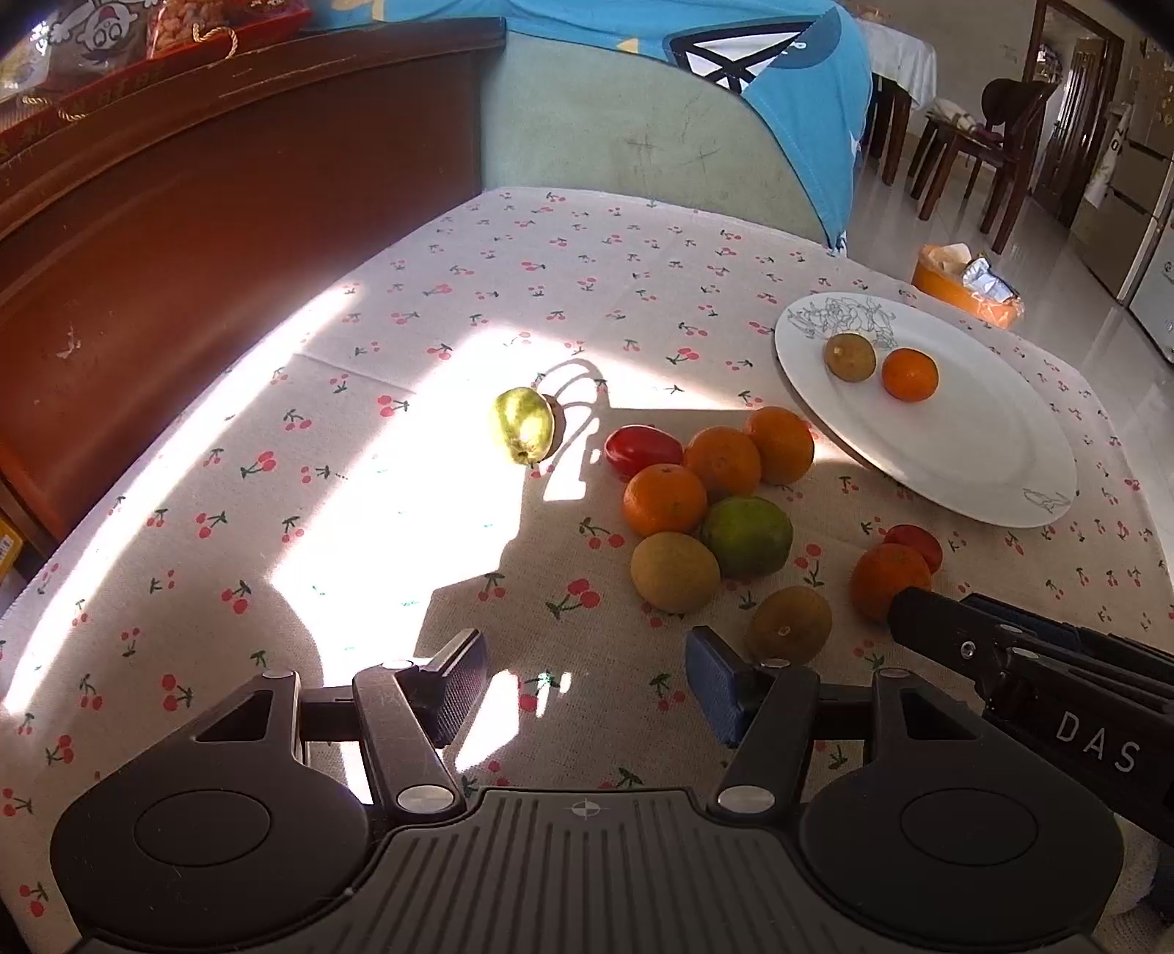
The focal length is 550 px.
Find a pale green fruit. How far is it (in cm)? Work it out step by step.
Pixel: (523, 426)
Edges: (509, 389), (543, 457)
Apparent size = √((543 - 509)² + (457 - 389)²) = 76 px
True size ≈ 3.2 cm
Distance = focal length × true size / apparent size = 550 × 3.2 / 76 = 23.2 cm
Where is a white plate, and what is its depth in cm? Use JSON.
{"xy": [976, 448], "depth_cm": 25.1}
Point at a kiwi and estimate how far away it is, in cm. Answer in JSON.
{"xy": [789, 626], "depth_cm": 16.7}
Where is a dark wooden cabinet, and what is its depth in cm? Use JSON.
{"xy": [184, 221], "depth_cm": 19.4}
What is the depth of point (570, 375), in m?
0.265
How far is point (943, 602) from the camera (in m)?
0.143
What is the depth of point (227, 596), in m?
0.176
